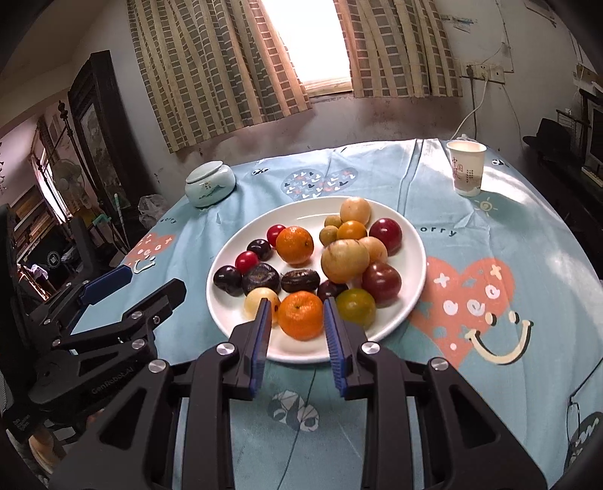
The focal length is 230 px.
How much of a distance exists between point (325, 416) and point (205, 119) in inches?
51.40

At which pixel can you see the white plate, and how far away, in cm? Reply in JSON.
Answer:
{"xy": [411, 302], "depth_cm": 18.0}

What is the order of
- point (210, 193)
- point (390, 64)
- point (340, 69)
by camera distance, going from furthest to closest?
1. point (340, 69)
2. point (390, 64)
3. point (210, 193)

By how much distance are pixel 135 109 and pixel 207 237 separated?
1.447m

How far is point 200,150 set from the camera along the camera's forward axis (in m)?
1.211

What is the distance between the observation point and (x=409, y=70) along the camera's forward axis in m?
0.597

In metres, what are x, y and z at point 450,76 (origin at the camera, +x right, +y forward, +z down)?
(0.588, 0.564, -0.657)

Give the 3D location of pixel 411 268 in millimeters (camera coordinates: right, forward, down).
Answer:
(121, 228, 24)

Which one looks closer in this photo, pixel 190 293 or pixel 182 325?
pixel 182 325

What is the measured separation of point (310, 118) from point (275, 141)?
0.737ft

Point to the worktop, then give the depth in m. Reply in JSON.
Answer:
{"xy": [490, 234], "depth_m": 0.232}

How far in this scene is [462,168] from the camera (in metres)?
0.286

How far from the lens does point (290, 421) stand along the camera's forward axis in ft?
0.512

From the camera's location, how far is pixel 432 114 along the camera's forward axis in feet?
2.600

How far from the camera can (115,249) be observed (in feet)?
6.529

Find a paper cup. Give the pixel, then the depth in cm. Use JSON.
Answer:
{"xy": [466, 168], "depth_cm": 28.0}

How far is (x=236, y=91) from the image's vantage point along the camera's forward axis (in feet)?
2.761

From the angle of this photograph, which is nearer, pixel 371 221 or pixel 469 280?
pixel 469 280

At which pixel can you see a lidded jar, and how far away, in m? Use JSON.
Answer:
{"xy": [210, 185], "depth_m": 0.516}

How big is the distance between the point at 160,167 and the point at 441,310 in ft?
5.608

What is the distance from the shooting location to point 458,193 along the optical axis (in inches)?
12.60
